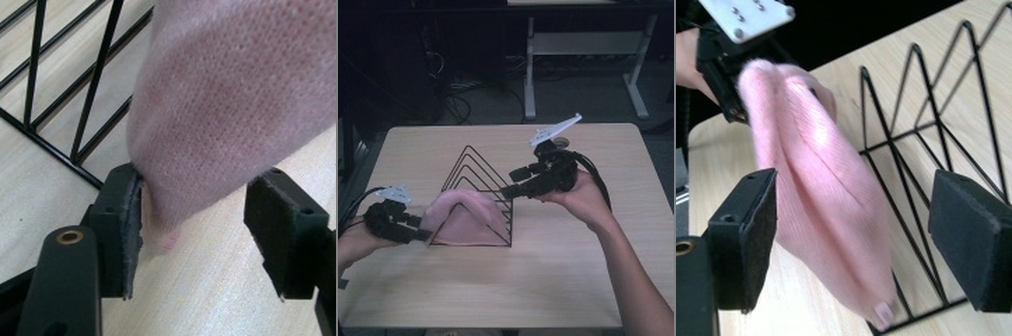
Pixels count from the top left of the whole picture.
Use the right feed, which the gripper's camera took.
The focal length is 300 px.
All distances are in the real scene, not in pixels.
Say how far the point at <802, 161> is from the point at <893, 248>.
Straight line: 16.4 cm.
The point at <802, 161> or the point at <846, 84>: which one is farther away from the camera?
Probably the point at <846, 84>.
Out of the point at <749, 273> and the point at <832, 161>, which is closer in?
The point at <749, 273> is closer.
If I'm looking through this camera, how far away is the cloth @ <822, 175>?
It's about 16.3 cm away.
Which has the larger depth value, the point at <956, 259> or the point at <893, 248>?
The point at <893, 248> is further.
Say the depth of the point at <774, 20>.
Estimated at 25.6 cm.
